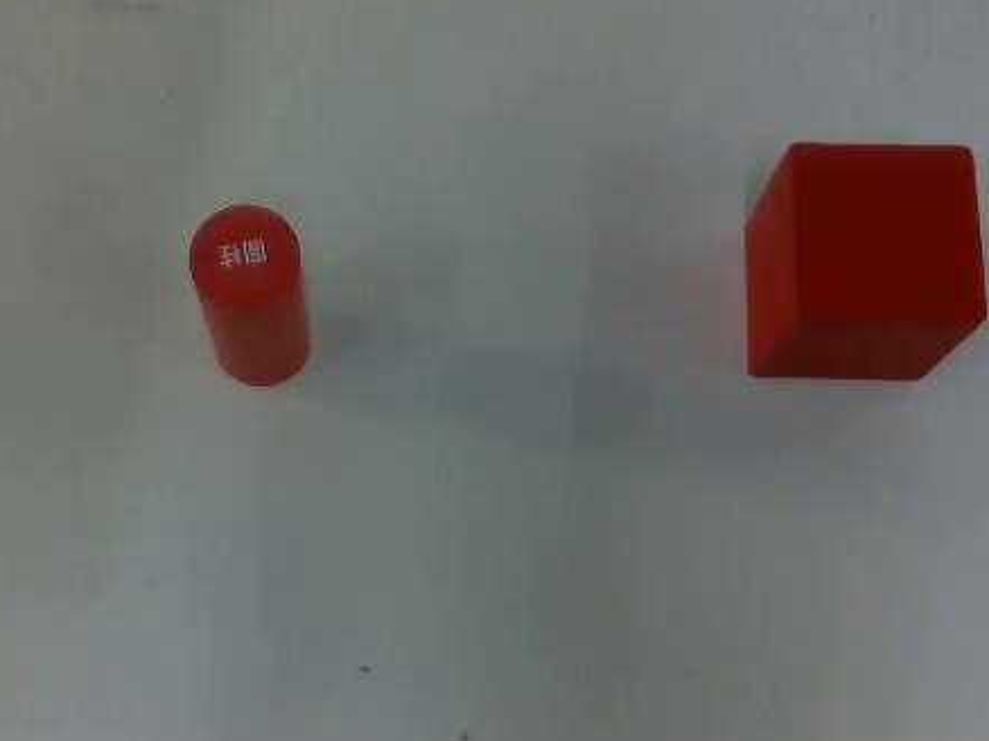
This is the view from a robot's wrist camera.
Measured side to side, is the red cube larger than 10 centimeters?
no
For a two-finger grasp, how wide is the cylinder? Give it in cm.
2.8
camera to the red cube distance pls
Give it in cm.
36.3
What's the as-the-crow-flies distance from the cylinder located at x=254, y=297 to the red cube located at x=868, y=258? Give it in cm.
16.1
